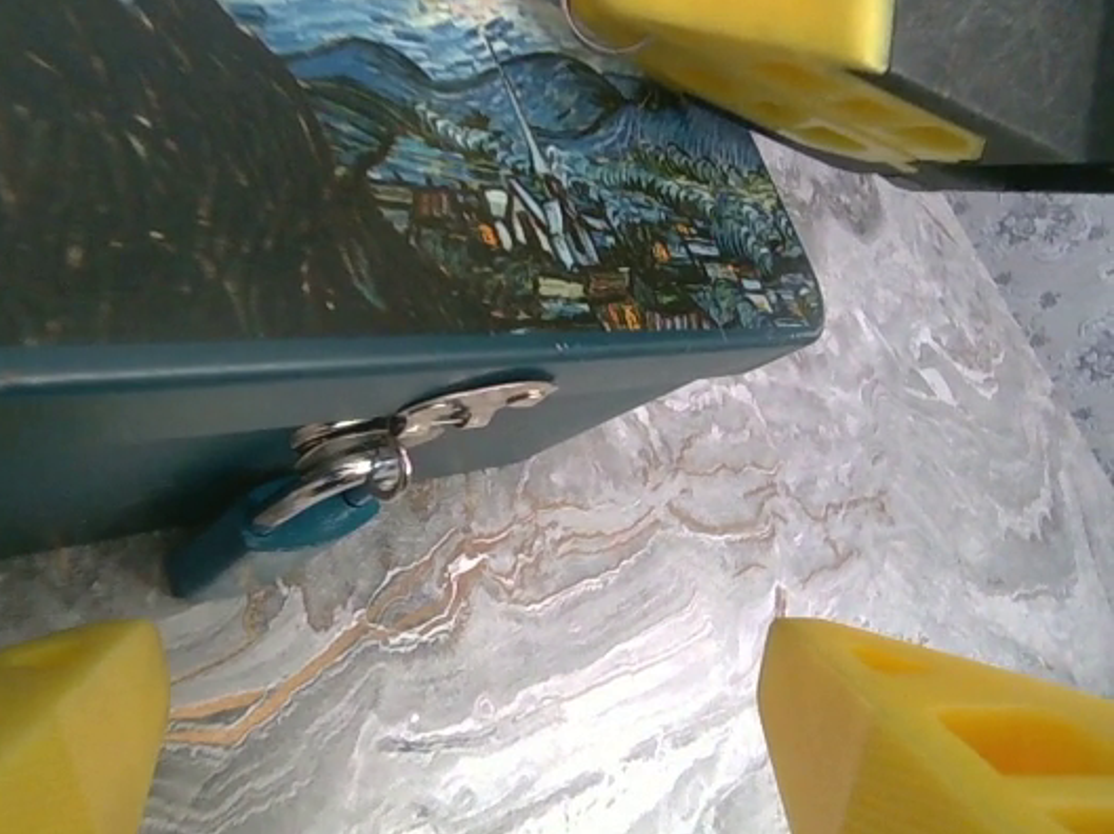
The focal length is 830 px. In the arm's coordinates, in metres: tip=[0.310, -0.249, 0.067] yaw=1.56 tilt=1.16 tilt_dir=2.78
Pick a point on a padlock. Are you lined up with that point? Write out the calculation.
Padlock: pixel (289, 508)
Spot straight below the gripper: (248, 729)
Offset right in the image ~ -0.015 m, after correcting for the viewing angle (in raw pixels, the point is right of the landing spot)
Offset up in the image ~ 0.022 m
Image right, in the arm's axes = (cos(yaw), sin(yaw)) = (cos(1.56), sin(1.56)) = (0.011, 1.000)
Image up, in the arm's axes = (-sin(yaw), cos(yaw)) = (-1.000, 0.011)
Move = offset right * image right + offset up * image up = -0.015 * (0.011, 1.000) + 0.022 * (-1.000, 0.011) = (-0.022, -0.015) m
Target = tip + move = (0.310, -0.249) + (-0.022, -0.015) = (0.288, -0.264) m
Length of the move = sqrt((-0.022)**2 + (-0.015)**2) = 0.027 m
Lined up (within 0.02 m)? 0.027 >= 0.02, so no
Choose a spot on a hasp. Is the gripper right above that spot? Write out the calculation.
Hasp: pixel (453, 413)
Spot straight below the gripper: (248, 729)
Offset right in the image ~ -0.009 m, after correcting for the viewing angle (in raw pixels, the point is right of the landing spot)
Offset up in the image ~ 0.026 m
Image right, in the arm's axes = (cos(yaw), sin(yaw)) = (cos(1.56), sin(1.56)) = (0.011, 1.000)
Image up, in the arm's axes = (-sin(yaw), cos(yaw)) = (-1.000, 0.011)
Move = offset right * image right + offset up * image up = -0.009 * (0.011, 1.000) + 0.026 * (-1.000, 0.011) = (-0.026, -0.009) m
Target = tip + move = (0.310, -0.249) + (-0.026, -0.009) = (0.284, -0.258) m
Length of the move = sqrt((-0.026)**2 + (-0.009)**2) = 0.028 m
Lined up (within 0.02 m)? 0.028 >= 0.02, so no
